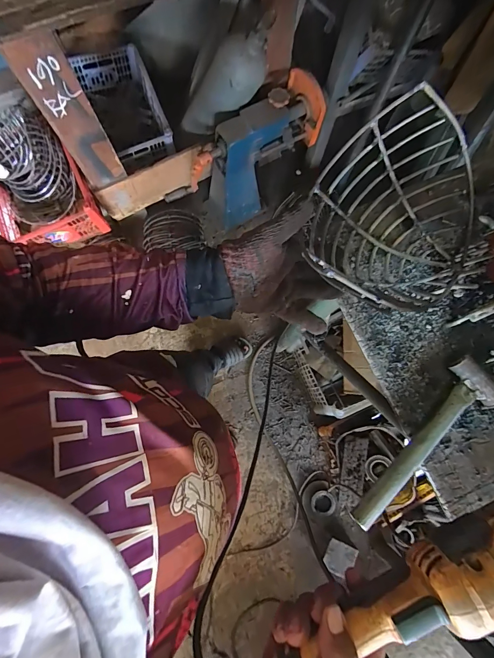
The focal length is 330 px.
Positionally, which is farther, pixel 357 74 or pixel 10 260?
pixel 357 74

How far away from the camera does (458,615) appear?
0.744 ft

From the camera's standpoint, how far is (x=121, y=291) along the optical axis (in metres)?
0.336

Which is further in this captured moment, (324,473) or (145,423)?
(324,473)

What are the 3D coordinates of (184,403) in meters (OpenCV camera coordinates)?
(-0.064, 0.077, 0.337)

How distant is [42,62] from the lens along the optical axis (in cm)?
75.9

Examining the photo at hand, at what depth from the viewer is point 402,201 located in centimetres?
44.0

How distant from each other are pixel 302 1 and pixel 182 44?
23.01 inches

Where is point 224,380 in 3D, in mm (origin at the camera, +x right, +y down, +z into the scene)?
(-90, 203, 1293)

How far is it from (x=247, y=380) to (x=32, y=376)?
43.92 inches

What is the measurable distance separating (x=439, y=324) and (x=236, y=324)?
0.970 meters

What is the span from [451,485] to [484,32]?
99.4 centimetres

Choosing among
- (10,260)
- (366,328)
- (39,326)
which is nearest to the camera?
(10,260)

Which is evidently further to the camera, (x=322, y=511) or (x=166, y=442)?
(x=322, y=511)

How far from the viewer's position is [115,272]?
0.326 meters

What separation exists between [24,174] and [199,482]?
128.7 centimetres

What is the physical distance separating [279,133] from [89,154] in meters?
0.610

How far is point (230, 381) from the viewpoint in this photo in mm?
1293

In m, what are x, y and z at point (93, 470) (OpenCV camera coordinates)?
(-0.106, 0.098, 0.227)

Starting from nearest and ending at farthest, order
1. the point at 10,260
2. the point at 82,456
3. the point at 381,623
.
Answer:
the point at 82,456
the point at 381,623
the point at 10,260

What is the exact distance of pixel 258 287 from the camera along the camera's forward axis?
0.379m

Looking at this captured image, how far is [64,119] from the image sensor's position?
35.10 inches

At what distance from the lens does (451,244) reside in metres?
0.461
